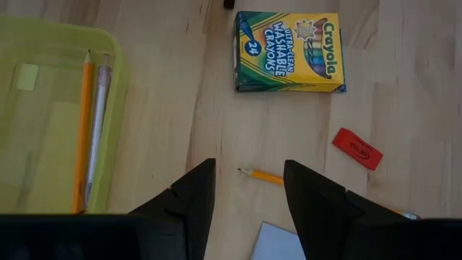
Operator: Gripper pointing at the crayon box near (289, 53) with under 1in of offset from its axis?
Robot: No.
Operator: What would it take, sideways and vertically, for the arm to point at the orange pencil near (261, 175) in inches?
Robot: Right: 0.7in, down: 2.4in.
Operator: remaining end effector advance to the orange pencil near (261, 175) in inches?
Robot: Around 3.9in.
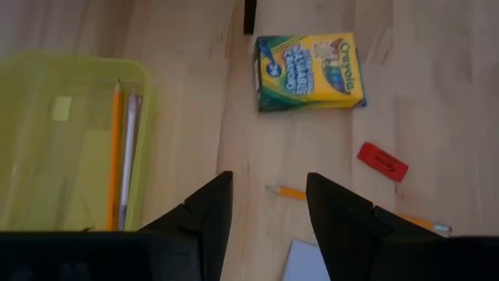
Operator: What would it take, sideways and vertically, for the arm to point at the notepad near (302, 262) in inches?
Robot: Right: 1.5in, down: 5.2in.
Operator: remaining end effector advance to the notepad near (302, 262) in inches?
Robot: Around 3.5in.
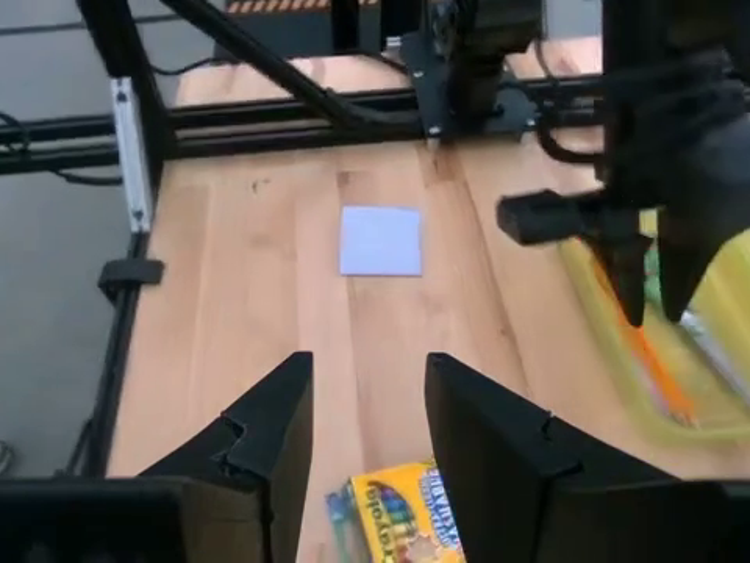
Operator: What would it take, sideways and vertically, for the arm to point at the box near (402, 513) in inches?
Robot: Right: 1.6in, down: 8.1in.
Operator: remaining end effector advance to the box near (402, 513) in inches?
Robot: Around 6.6in.
